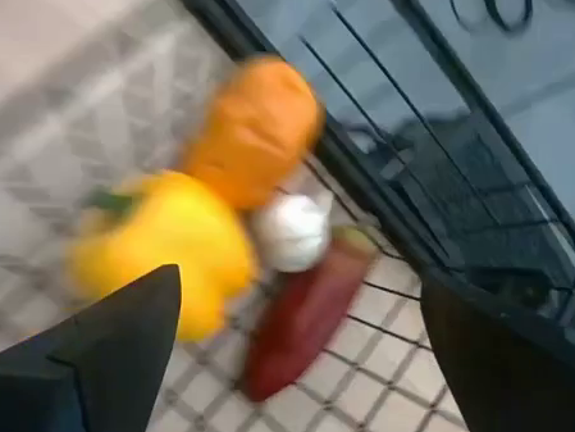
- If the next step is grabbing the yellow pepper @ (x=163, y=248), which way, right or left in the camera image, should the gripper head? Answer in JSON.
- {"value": "left"}
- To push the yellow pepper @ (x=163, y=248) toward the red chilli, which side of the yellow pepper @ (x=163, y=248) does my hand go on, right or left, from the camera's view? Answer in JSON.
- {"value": "left"}
